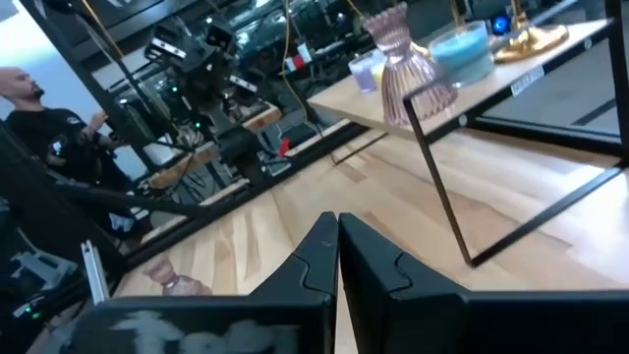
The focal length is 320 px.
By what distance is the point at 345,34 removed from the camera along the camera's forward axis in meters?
3.20

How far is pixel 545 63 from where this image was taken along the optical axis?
26.2cm

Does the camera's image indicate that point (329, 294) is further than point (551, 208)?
No

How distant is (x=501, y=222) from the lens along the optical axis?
334mm

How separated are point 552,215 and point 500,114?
0.24 m

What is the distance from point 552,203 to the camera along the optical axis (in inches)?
12.77

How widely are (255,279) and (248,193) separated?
0.994 feet

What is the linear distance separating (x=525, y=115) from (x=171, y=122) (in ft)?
5.96

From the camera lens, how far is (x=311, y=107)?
602mm

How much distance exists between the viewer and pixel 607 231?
0.27 metres

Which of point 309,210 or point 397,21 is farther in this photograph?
point 309,210

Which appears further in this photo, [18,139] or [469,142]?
[18,139]

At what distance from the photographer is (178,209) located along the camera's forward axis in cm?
69.0

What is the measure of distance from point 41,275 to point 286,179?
0.57 m

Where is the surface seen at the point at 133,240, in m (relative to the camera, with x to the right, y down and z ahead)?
(-0.437, 0.159, 0.775)

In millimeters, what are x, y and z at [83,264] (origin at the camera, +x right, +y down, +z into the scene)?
(-495, 194, 686)

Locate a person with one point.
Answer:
(28, 117)

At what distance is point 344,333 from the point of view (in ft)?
1.01
